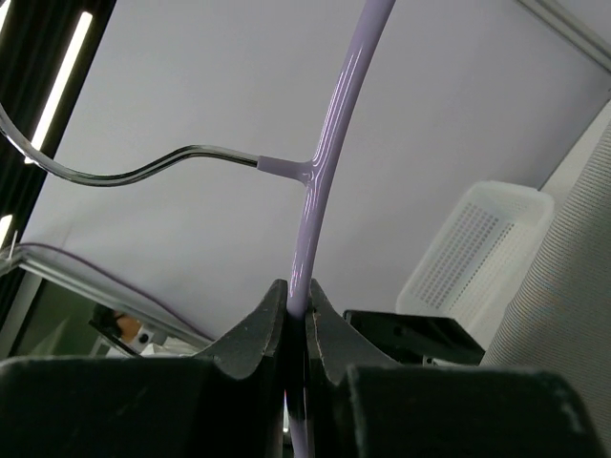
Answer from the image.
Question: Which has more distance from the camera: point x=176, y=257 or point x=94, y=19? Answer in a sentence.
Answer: That's point x=94, y=19.

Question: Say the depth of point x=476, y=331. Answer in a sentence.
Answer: Point x=476, y=331 sits about 63.6 centimeters away.

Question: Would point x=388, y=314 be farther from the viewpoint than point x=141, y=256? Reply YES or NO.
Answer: NO.

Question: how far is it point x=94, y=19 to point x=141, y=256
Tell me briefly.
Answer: Estimated: 263.0 centimeters.

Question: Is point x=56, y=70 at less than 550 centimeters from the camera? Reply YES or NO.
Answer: YES.

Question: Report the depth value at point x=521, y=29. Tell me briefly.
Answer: Maybe 75.8 centimeters.

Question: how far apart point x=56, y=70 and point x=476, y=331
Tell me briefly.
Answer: 313.9 centimeters or so.

